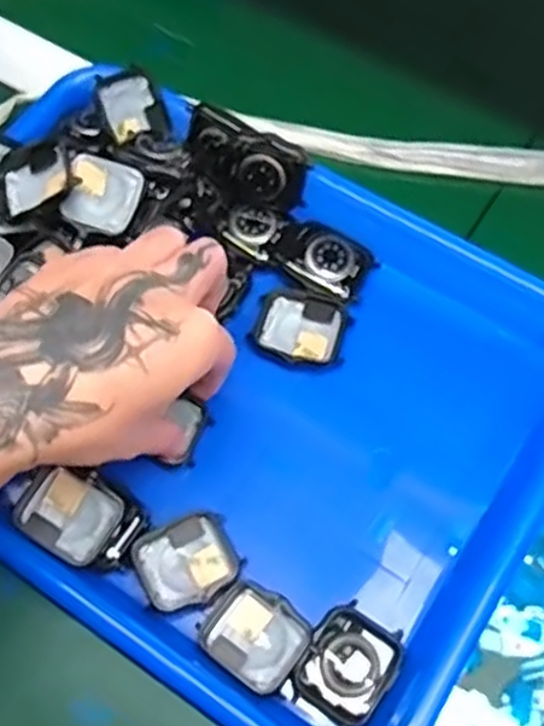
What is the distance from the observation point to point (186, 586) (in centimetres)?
35.3

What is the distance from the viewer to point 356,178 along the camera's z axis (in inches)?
17.92

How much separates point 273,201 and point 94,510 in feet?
0.599

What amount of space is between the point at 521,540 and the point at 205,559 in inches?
5.42

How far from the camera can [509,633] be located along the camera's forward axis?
355mm

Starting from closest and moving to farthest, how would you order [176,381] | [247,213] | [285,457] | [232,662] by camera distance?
[176,381], [232,662], [285,457], [247,213]

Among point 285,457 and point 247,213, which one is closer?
point 285,457

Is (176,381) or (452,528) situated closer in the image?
(176,381)

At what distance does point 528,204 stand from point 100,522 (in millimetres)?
500

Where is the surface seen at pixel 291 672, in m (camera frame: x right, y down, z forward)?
(0.008, 0.131, 0.334)

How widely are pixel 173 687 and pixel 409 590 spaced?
113 mm

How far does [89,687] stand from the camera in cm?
34.6

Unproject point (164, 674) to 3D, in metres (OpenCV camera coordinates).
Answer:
(-0.047, 0.136, 0.341)

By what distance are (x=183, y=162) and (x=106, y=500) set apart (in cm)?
17.6

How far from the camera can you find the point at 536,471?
1.190 feet

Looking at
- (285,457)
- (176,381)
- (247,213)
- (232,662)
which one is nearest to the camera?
(176,381)

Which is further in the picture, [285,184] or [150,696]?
[285,184]

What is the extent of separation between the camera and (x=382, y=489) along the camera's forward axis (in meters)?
0.378

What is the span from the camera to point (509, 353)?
394mm

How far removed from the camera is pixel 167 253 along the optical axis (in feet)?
1.098

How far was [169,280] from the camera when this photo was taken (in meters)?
0.323

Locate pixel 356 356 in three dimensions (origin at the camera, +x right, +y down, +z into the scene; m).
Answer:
(0.042, -0.003, 0.402)

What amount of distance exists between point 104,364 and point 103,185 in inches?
5.85
